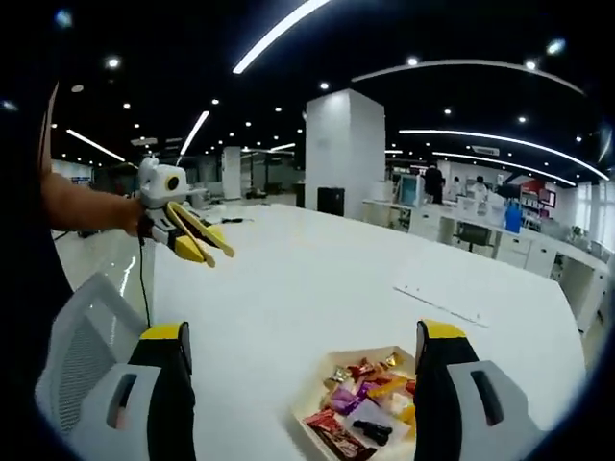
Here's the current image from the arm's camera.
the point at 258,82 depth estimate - 270.8 cm
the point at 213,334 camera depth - 33.2 cm
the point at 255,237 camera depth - 94.9 cm
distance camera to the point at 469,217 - 169.7 cm
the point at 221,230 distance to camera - 108.1 cm
